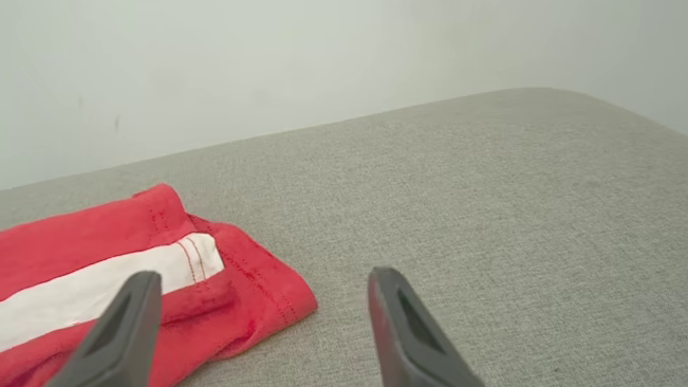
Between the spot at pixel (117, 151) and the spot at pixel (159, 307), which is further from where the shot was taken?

the spot at pixel (117, 151)

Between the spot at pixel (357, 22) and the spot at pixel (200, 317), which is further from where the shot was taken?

the spot at pixel (357, 22)

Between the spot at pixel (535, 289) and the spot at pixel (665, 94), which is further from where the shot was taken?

the spot at pixel (665, 94)

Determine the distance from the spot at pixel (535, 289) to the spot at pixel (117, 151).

55.8 cm

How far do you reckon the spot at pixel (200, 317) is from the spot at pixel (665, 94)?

75.8 cm

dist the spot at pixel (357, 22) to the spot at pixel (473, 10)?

14.3 cm

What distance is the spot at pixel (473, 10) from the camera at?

68.0 cm

